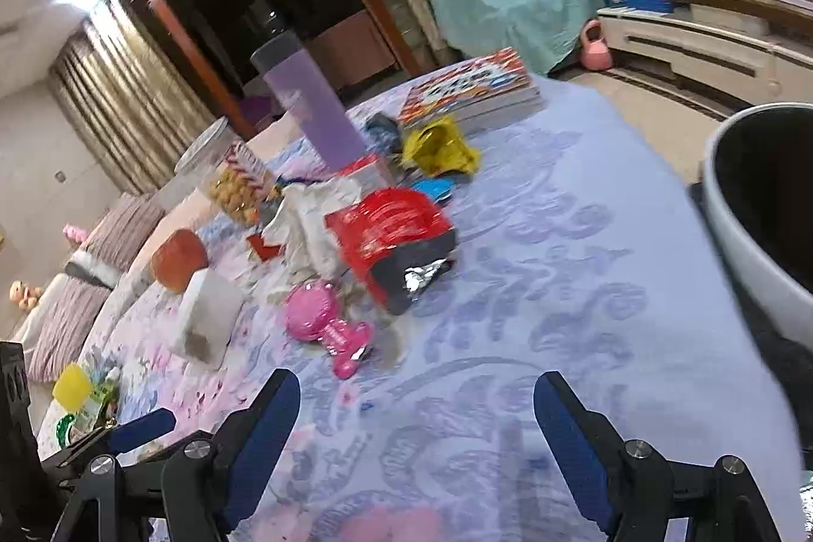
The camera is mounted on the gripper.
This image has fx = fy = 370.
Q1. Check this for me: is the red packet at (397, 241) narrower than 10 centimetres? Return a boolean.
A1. True

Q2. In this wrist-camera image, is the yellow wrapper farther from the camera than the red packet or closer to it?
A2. Farther.

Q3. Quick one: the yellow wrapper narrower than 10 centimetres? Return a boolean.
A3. True

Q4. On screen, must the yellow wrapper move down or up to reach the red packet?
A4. Down.

